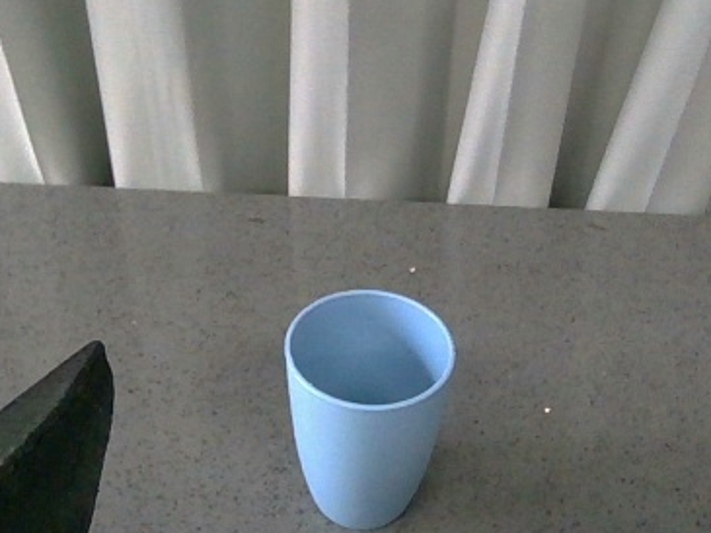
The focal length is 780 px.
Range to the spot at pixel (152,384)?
486 mm

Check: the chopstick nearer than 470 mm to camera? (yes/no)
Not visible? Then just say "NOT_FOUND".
NOT_FOUND

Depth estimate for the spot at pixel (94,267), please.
581 mm

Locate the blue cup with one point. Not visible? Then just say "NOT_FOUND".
(367,411)

